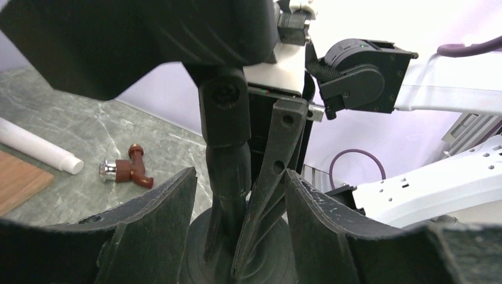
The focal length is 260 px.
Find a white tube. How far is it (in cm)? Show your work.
Location: (18, 138)
Edge pixels: (33, 157), (43, 139)
Span in pixels = sqrt((43 - 33)^2 + (157 - 139)^2) = 21 px
True span: about 3.2 cm
Distance from the camera = focal length * true span / span in pixels = 260 * 3.2 / 21 = 39.6 cm
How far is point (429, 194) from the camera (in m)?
0.30
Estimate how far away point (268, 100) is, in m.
0.18
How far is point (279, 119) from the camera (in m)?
0.17
